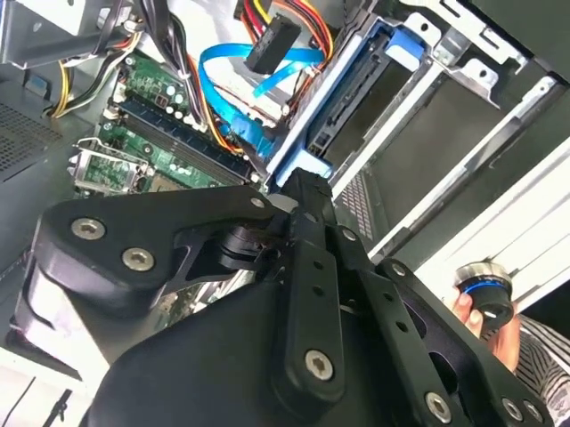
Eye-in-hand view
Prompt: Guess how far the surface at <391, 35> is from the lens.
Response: 6.5 inches

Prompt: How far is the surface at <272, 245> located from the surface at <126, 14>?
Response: 9.8 inches

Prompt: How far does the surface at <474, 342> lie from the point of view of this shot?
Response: 3.8 inches

